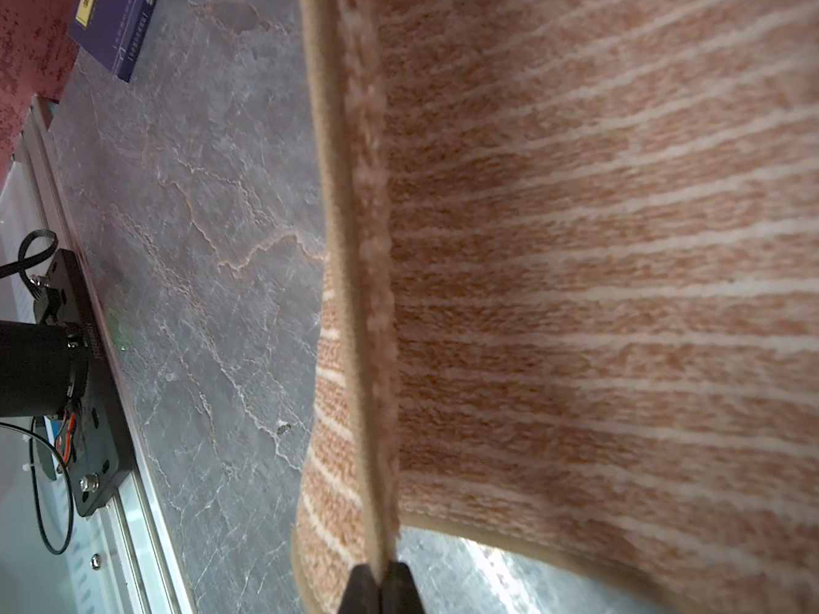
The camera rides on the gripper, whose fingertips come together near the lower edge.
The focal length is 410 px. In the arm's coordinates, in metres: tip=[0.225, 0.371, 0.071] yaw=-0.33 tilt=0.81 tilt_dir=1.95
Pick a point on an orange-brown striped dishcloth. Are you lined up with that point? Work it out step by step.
Orange-brown striped dishcloth: at (633, 189)
Where the gripper would land if lowered straight down: (469, 533)
Offset right in the picture ≈ 0.054 m
Offset up in the picture ≈ 0.097 m
Picture right, in the arm's axes = (cos(yaw), sin(yaw)) = (cos(-0.33), sin(-0.33)) = (0.946, -0.324)
Picture up, in the arm's axes = (-sin(yaw), cos(yaw)) = (0.324, 0.946)
Move = offset right * picture right + offset up * picture up = 0.054 * (0.946, -0.324) + 0.097 * (0.324, 0.946) = (0.083, 0.074) m
Goal = tip + move = (0.225, 0.371) + (0.083, 0.074) = (0.308, 0.445) m
Length of the move = sqrt(0.083^2 + 0.074^2) = 0.111 m
Lined up (within 0.02 m)? 0.111 >= 0.02, so no
